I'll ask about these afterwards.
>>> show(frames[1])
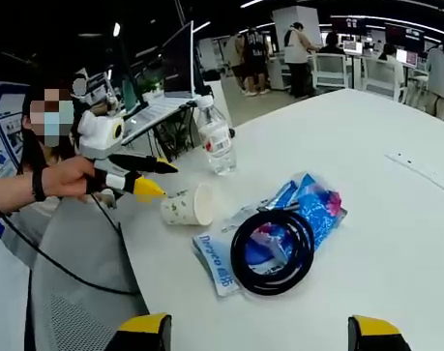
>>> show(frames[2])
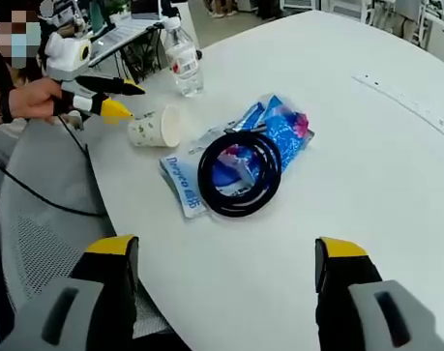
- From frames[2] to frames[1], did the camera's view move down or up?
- up
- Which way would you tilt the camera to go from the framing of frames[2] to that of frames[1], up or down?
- up
